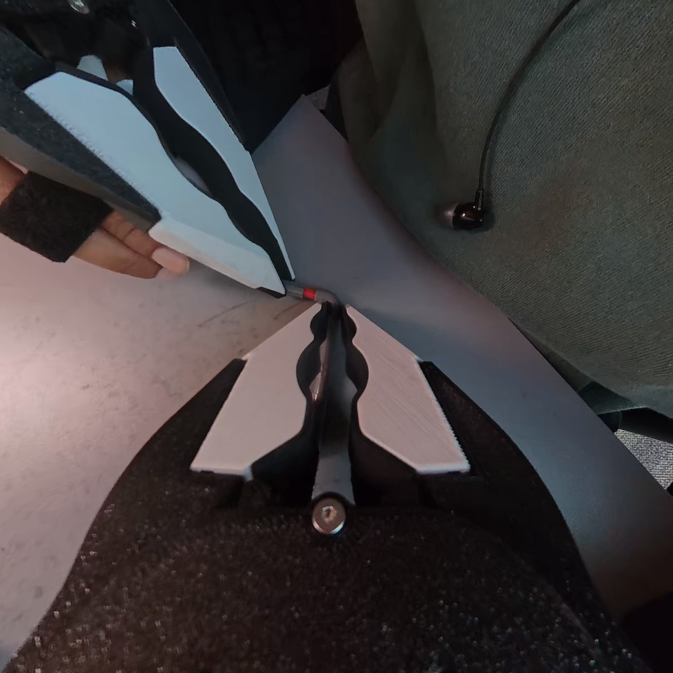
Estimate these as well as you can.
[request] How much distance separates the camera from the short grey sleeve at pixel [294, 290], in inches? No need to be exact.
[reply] approximately 6 inches
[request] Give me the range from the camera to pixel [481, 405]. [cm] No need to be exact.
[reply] approximately 15 centimetres
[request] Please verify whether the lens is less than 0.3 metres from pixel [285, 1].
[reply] yes
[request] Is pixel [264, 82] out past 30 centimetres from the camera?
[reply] no
